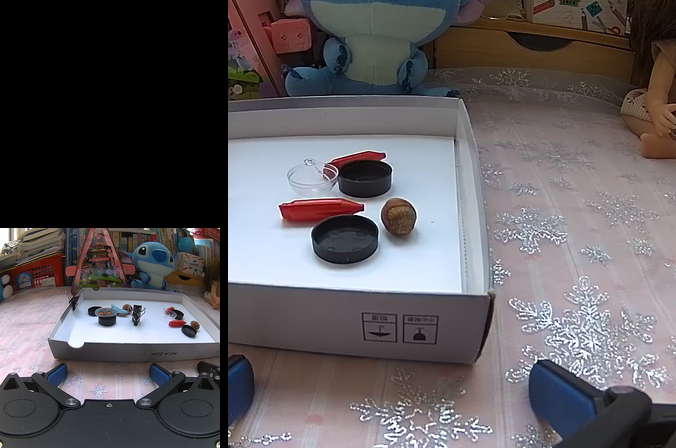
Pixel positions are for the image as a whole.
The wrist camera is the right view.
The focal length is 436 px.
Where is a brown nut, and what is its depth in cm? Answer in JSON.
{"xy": [399, 217], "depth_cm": 21.8}
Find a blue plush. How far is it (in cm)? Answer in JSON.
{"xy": [380, 14], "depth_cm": 33.0}
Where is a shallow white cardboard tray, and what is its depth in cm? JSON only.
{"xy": [284, 300], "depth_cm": 14.7}
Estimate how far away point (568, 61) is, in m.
0.427
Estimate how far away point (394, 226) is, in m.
0.220
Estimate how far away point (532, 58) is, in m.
0.430
